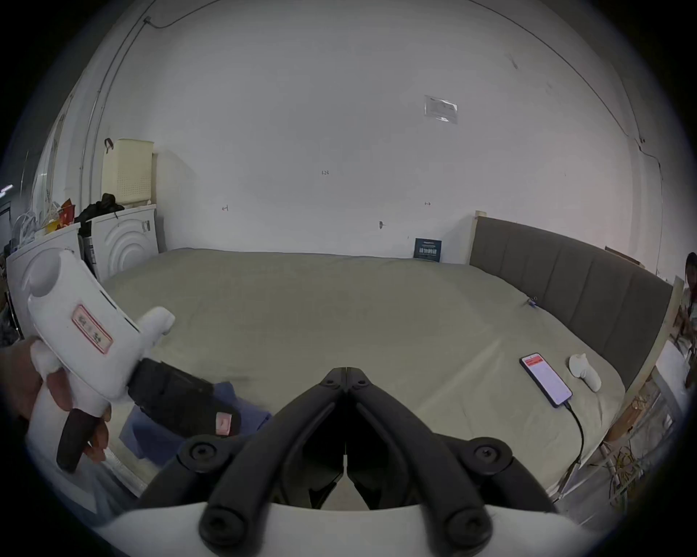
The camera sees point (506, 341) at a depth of 41.5 centimetres.
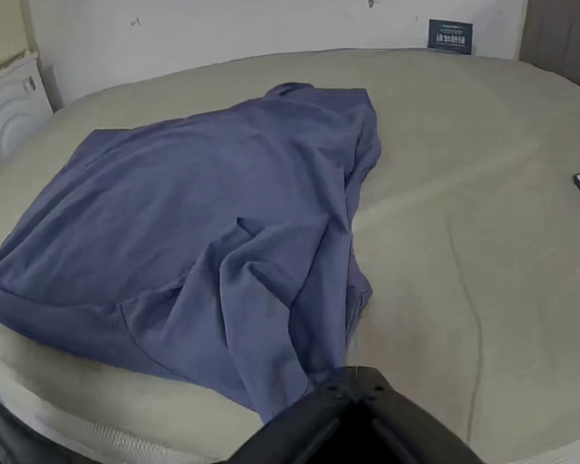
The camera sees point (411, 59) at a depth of 75.2 centimetres.
